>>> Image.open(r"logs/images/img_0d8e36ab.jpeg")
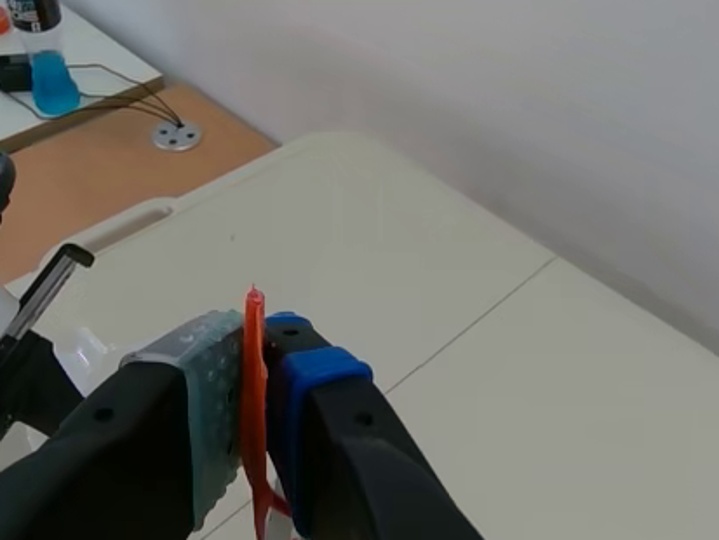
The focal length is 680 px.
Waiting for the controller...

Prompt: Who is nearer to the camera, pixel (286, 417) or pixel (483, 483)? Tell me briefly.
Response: Pixel (286, 417).

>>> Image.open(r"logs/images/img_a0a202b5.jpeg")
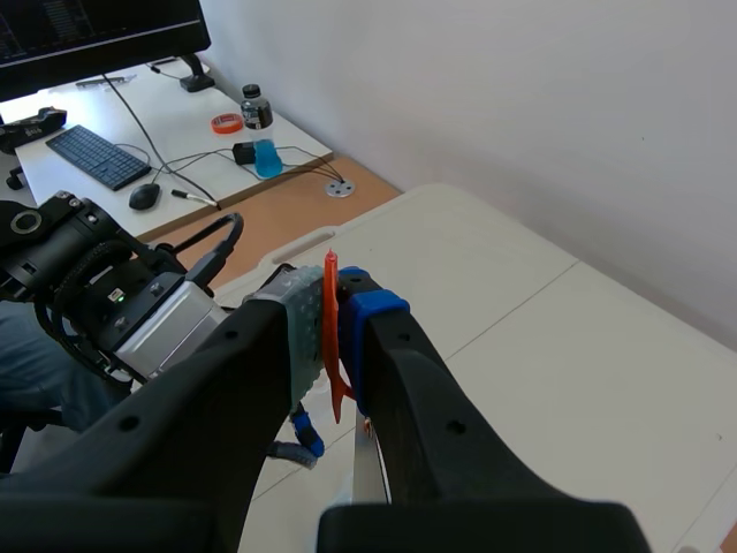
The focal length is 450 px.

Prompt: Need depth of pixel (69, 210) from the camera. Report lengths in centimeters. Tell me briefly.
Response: Estimated at 24.8 cm.

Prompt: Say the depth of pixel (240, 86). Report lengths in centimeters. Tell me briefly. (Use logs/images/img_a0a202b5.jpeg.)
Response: 157.3 cm or so.

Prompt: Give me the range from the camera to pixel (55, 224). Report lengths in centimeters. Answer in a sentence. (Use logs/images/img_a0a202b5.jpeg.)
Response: The camera is 24.5 cm from pixel (55, 224).

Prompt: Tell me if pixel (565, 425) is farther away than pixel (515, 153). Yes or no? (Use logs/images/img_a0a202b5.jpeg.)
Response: no

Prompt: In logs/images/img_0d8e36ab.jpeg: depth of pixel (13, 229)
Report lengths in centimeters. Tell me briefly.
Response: Roughly 88.0 cm from the viewpoint.

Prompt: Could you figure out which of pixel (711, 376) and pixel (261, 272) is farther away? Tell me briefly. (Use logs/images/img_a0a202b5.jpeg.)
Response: Pixel (261, 272), by depth.

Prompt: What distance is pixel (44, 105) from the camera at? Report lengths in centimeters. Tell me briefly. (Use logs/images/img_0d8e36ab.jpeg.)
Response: Roughly 104.6 cm from the viewpoint.

